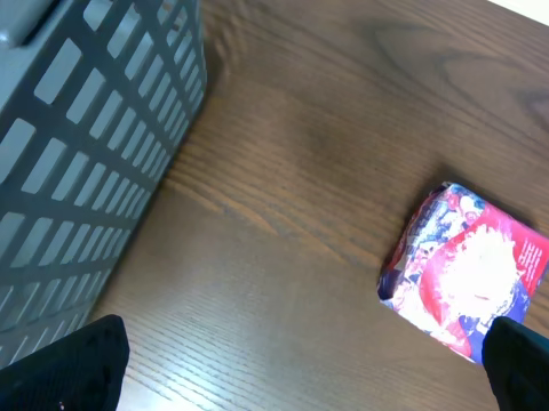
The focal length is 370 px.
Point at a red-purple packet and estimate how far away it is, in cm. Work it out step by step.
Location: (463, 273)
Opposite edges: (428, 333), (502, 212)
Size in the image = √((502 − 428)² + (333 − 212)²) = 142 px
Real size ≈ 13.0 cm
Depth = focal length × real size / size in the image = 370 × 13.0 / 142 = 33.9 cm
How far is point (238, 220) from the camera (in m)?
0.379
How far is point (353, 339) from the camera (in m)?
0.369
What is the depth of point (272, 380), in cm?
35.7
